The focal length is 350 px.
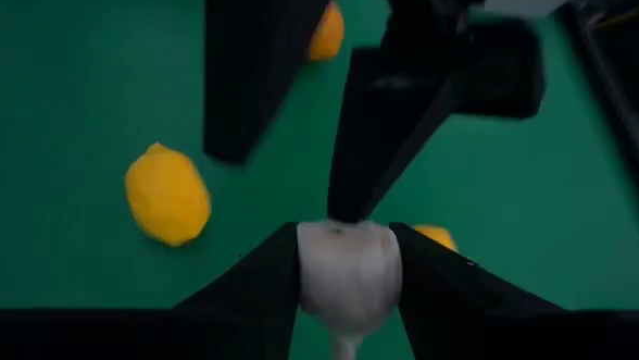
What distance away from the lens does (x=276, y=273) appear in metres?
0.07

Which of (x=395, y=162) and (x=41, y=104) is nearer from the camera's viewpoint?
(x=395, y=162)

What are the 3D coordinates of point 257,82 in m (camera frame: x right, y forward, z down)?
(-0.012, 0.065, -0.018)

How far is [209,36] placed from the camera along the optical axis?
69mm

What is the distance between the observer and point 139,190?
215mm

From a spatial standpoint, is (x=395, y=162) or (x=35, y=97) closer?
(x=395, y=162)

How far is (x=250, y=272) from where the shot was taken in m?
0.07

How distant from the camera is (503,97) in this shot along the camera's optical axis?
138 millimetres

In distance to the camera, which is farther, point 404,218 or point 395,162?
point 404,218

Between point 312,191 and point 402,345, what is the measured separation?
0.464 ft

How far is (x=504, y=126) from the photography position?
404 millimetres

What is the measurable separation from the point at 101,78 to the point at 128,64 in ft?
0.08

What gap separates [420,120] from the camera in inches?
4.17

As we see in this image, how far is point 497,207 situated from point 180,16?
0.36 meters

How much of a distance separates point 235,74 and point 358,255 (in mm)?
52

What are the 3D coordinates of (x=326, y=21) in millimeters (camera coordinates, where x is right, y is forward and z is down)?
(6, 310, -140)

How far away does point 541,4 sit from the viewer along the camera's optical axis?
473mm

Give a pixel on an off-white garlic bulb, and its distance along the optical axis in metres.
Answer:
[346,271], 0.088 metres
